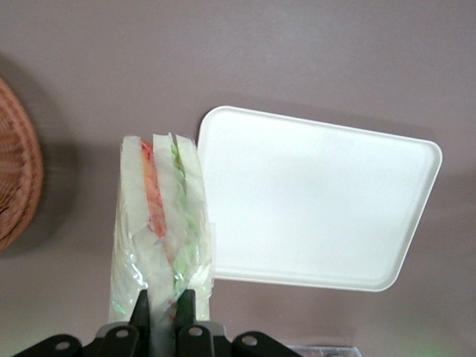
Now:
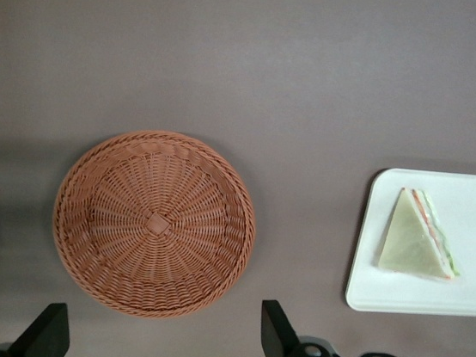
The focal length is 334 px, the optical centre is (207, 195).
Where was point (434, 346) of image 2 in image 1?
[290, 321]
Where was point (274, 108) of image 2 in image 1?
[73, 17]
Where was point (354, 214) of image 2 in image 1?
hidden
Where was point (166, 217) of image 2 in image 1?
out of view
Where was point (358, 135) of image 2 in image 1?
[183, 61]
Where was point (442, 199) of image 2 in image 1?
[289, 149]
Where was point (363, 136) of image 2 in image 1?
[189, 63]
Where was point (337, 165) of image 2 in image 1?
[159, 97]
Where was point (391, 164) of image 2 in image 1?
[226, 102]
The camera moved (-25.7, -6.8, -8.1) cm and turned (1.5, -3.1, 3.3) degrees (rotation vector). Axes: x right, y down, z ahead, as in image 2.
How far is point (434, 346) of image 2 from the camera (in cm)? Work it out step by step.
In image 1: (290, 321)
Lens distortion: small
Without the rotation = (290, 321) rotated by (-1.5, 3.1, -3.3) degrees = (318, 328)
Disparity in x = 318 - 434 = -116 px
Pixels from centre = 318 - 207 = 111 px
Depth = (focal length * move right - pixels from centre * move ahead) / disparity = (334 * (-25.7) - 111 * (-8.1)) / (-116) = (-8583.8 - (-899.1)) / (-116) = -7684.7 / (-116) = 66.2 cm
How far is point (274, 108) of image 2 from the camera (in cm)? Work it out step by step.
In image 1: (73, 17)
Lens distortion: small
Without the rotation = (73, 17) rotated by (-1.5, 3.1, -3.3) degrees = (86, 39)
Disparity in x = 86 - 274 = -188 px
Pixels from centre = 86 - 207 = -121 px
Depth = (focal length * move right - pixels from centre * move ahead) / disparity = (334 * (-25.7) - (-121) * (-8.1)) / (-188) = (-8583.8 - 980.1) / (-188) = -9563.9 / (-188) = 50.9 cm
